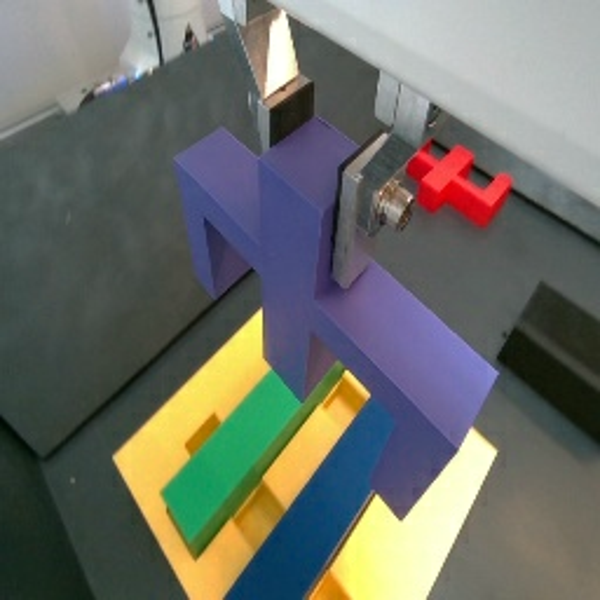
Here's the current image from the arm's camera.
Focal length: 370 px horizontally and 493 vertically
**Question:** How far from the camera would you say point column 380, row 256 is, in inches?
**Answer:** 19.5

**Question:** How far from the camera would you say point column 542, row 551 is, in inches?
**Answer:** 12.6

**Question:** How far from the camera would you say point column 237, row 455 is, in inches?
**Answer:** 10.9

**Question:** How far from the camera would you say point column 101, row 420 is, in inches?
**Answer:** 14.9

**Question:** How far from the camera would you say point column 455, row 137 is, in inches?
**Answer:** 24.0

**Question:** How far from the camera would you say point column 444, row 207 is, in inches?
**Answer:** 21.5

